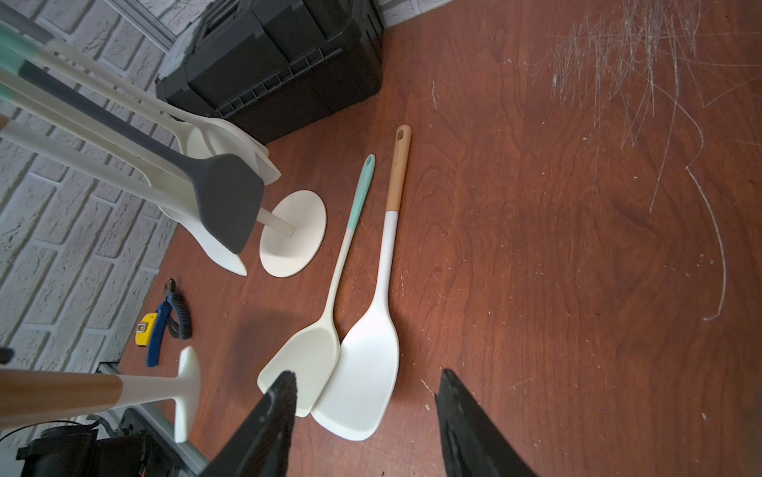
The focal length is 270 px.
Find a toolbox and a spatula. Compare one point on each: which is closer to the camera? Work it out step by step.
Toolbox: at (279, 62), depth: about 38.9 cm
Spatula: at (308, 355), depth: about 31.0 cm
Compare the depths: 31.0 < 38.9
Closer to the camera: spatula
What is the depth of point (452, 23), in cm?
40.9
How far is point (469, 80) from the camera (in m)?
0.35
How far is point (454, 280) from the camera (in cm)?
27.7
